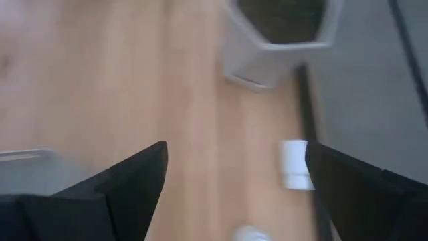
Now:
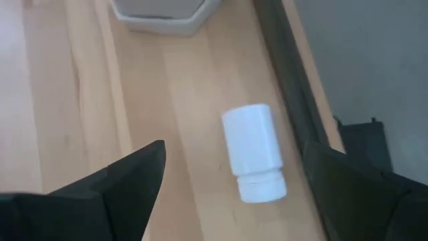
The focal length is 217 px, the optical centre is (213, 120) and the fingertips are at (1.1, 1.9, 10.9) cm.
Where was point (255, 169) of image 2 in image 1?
[293, 173]
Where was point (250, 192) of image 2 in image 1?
[290, 183]
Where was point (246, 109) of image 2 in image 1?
[290, 142]
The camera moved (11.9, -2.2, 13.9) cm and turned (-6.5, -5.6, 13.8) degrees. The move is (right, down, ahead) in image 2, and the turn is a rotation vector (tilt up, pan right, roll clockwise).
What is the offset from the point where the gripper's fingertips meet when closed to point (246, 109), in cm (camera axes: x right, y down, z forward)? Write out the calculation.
Same point in image 1: (290, 142)
Lens distortion: small
Without the rotation = (290, 142) rotated by (6.5, 5.6, -13.8) degrees = (315, 96)
Shift in x = 315 - 246 = 69 px
Pixels from centre = 315 - 213 = 102 px
Depth = (focal length * move right - pixels from centre * move ahead) / shift = (217 * 11.9 - 102 * 13.9) / 69 = (2582.3 - 1417.8) / 69 = 1164.5 / 69 = 16.9 cm
Right of the camera = (x - centre x) * depth / focal length = (246 - 213) * 16.9 / 217 = 2.6 cm
Down from the camera = (y - centre y) * depth / focal length = (109 - 120) * 16.9 / 217 = -0.9 cm
Offset = (right, down, depth) - fingertips = (2.6, -0.9, 16.9) - (1.1, 1.9, 10.9) = (1.5, -2.8, 6.0) cm
Between the fingers? no
